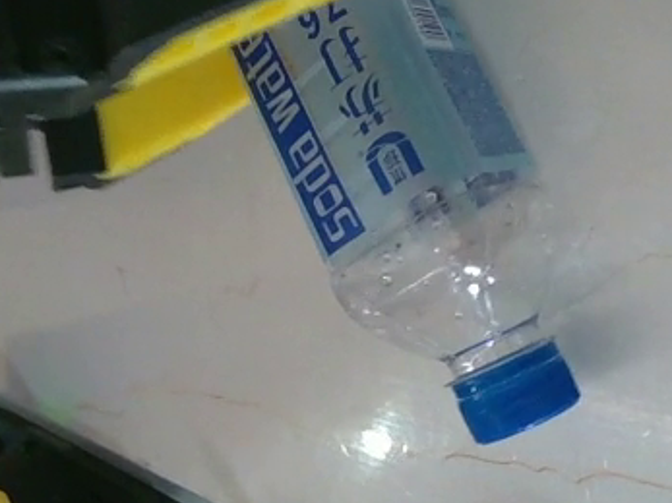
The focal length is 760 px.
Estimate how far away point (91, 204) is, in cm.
38.0
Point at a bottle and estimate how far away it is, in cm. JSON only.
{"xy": [401, 149], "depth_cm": 19.3}
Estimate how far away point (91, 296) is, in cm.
39.3
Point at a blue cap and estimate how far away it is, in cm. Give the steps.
Location: (521, 391)
Endpoints: (463, 417), (569, 370)
Size in pixels = sqrt((569 - 463)^2 + (417 - 370)^2) = 116 px
True size ≈ 3.2 cm
Depth = focal length * true size / size in pixels = 760 * 3.2 / 116 = 21.0 cm
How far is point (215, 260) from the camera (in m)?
0.33
